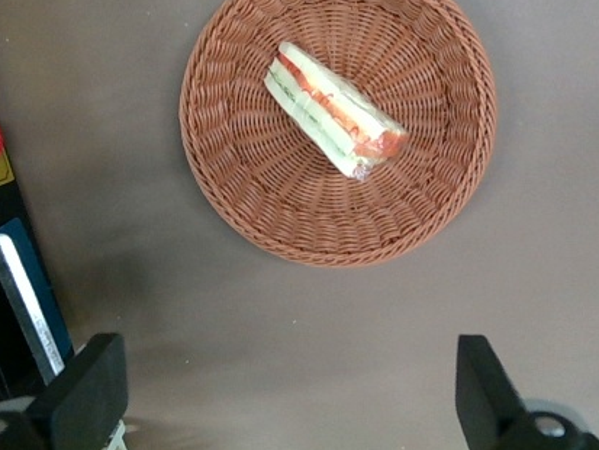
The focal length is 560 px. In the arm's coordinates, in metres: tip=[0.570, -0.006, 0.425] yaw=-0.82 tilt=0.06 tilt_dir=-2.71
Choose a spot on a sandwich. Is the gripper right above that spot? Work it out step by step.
Sandwich: pixel (334, 109)
Where the gripper would land: (327, 143)
Offset right in the image ~ 0.006 m
Offset up in the image ~ 0.027 m
Image right, in the arm's axes = (cos(yaw), sin(yaw)) = (cos(-0.82), sin(-0.82)) = (0.682, -0.731)
Image up, in the arm's axes = (-sin(yaw), cos(yaw)) = (0.731, 0.682)
Move = offset right * image right + offset up * image up = 0.006 * (0.682, -0.731) + 0.027 * (0.731, 0.682) = (0.024, 0.014) m
Target = tip + move = (0.570, -0.006) + (0.024, 0.014) = (0.594, 0.008) m
Length of the move = sqrt(0.024**2 + 0.014**2) = 0.028 m
Lined up (within 0.02 m)? 0.028 >= 0.02, so no
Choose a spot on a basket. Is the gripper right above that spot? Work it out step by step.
Basket: pixel (231, 186)
Where the gripper would land: (327, 143)
Offset right in the image ~ -0.098 m
Offset up in the image ~ -0.058 m
Image right, in the arm's axes = (cos(yaw), sin(yaw)) = (cos(-0.82), sin(-0.82)) = (0.682, -0.731)
Image up, in the arm's axes = (-sin(yaw), cos(yaw)) = (0.731, 0.682)
Move = offset right * image right + offset up * image up = -0.098 * (0.682, -0.731) + (-0.058) * (0.731, 0.682) = (-0.109, 0.032) m
Target = tip + move = (0.570, -0.006) + (-0.109, 0.032) = (0.461, 0.026) m
Length of the move = sqrt((-0.109)**2 + 0.032**2) = 0.114 m
Lined up (within 0.02 m)? 0.114 >= 0.02, so no
